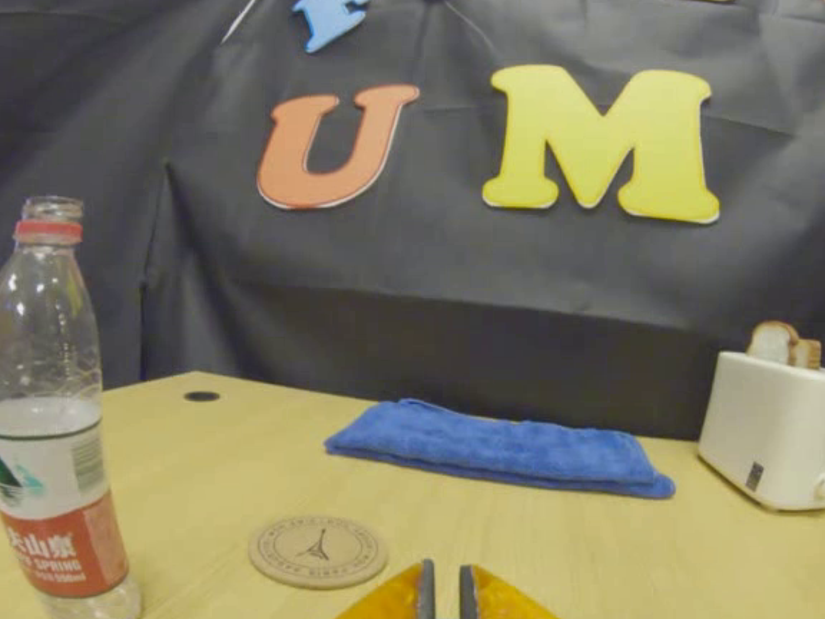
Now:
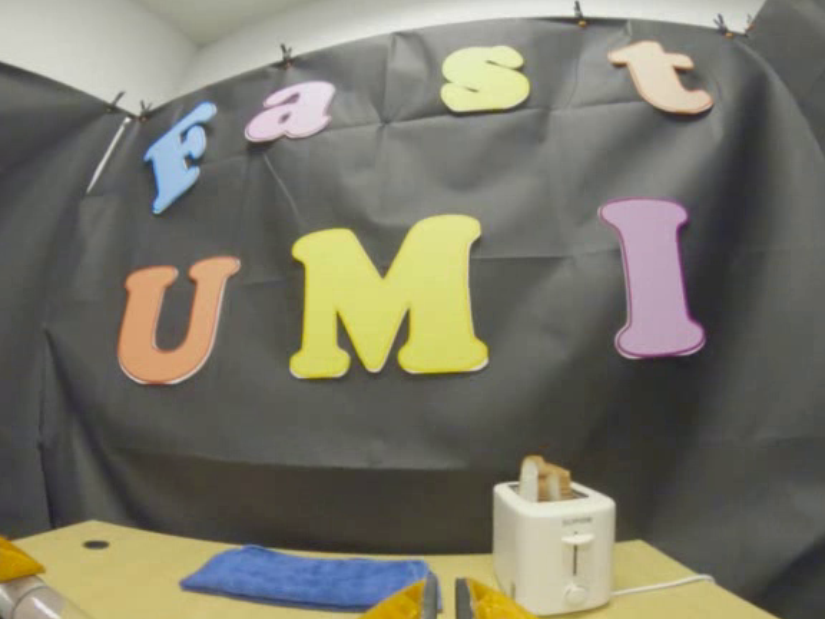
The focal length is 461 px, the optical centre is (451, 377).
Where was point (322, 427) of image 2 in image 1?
[516, 263]
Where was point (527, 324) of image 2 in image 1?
[758, 190]
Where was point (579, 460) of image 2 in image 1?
hidden
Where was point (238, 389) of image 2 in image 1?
[412, 215]
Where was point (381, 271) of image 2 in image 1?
[600, 109]
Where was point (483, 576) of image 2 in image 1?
[691, 461]
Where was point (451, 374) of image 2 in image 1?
[677, 223]
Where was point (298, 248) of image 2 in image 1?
[498, 78]
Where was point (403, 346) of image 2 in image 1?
[624, 184]
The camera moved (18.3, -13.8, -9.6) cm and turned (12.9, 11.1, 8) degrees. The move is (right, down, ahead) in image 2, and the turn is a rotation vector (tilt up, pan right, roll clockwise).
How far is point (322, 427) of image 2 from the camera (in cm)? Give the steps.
Same point in image 1: (516, 263)
Lens distortion: too large to triangulate
Depth ≈ 78.5 cm
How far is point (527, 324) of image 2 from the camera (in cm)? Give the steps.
Same point in image 1: (758, 190)
Lens distortion: too large to triangulate
Depth ≈ 75.4 cm
